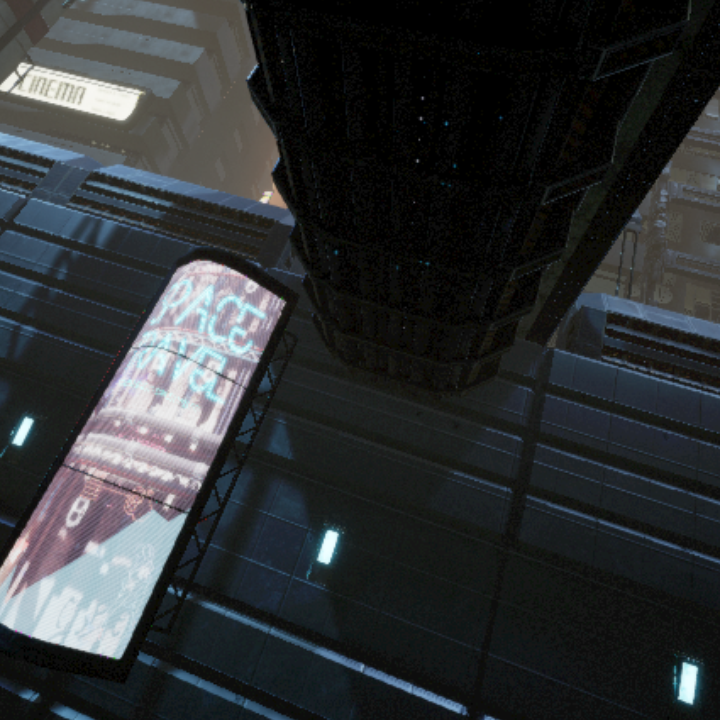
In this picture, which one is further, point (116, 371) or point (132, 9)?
point (132, 9)

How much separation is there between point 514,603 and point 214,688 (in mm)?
4714

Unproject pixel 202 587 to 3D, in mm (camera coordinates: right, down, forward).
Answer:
(-2607, 3677, 9619)

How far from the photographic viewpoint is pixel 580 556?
360 inches

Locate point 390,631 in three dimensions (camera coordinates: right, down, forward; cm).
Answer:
(48, 414, 908)

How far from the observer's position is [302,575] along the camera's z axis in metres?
9.41

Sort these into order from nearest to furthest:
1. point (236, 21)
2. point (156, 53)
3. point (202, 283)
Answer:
1. point (202, 283)
2. point (156, 53)
3. point (236, 21)

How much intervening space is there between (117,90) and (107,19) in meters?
8.49

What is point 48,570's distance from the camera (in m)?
9.40

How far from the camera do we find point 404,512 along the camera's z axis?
31.8ft

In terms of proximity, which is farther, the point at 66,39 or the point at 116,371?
the point at 66,39

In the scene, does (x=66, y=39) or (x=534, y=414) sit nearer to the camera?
(x=534, y=414)

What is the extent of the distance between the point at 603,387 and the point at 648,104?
5935 mm

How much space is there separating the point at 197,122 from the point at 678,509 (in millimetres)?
32917

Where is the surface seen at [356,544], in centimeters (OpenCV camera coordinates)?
(-5, 300, 955)

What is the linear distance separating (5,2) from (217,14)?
1714 cm

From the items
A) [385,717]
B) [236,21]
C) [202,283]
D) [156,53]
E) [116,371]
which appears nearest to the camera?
[385,717]

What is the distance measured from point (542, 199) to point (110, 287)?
959cm

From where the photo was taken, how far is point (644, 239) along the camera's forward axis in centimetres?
2433

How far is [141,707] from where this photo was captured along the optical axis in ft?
28.5

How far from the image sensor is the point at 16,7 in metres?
19.9

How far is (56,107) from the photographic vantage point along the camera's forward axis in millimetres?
28474

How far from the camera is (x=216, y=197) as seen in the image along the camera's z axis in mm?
13019
